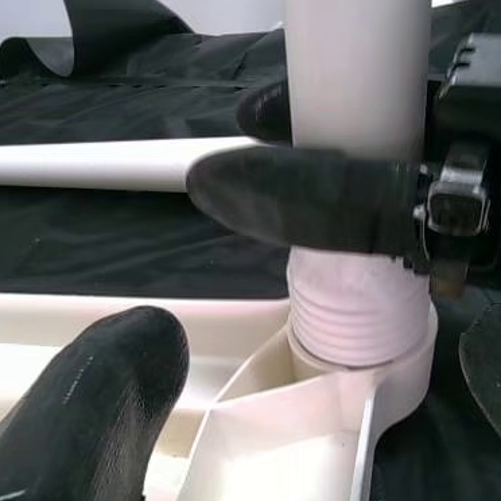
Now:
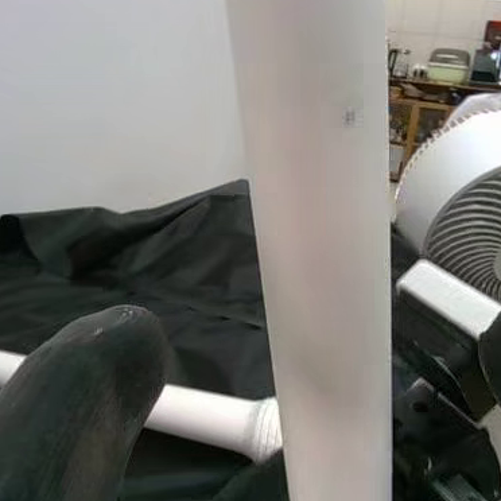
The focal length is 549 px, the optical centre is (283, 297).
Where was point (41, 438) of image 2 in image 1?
on the gripper
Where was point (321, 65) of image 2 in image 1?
out of view
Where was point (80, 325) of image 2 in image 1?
on the gripper
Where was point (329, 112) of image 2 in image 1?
out of view
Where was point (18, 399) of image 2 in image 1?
on the gripper
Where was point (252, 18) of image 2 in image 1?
out of view
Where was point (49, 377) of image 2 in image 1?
on the gripper
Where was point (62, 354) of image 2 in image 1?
on the gripper
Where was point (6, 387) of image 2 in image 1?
on the gripper
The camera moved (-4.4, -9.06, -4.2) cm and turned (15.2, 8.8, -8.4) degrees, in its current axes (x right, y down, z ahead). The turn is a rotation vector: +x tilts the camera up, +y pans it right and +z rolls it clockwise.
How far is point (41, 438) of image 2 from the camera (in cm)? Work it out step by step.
Same point in image 1: it moves with the camera, so can't triangulate
Depth ≈ 6.2 cm
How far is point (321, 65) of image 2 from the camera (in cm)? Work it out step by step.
Same point in image 1: out of view, so can't triangulate
Depth ≈ 11.8 cm
